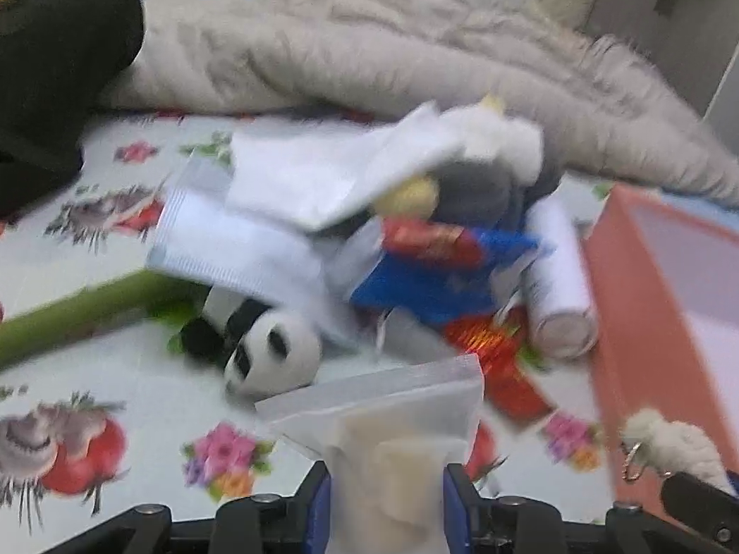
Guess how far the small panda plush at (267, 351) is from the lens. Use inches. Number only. 12.5
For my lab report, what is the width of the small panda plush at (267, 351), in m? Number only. 0.061
